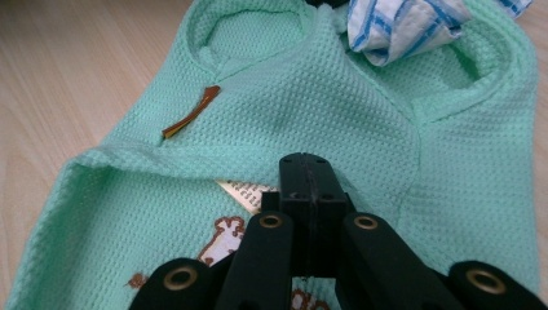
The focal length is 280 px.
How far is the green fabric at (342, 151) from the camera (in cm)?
9.4
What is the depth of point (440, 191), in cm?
9.0
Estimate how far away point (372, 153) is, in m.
0.10
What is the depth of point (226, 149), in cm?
10.0
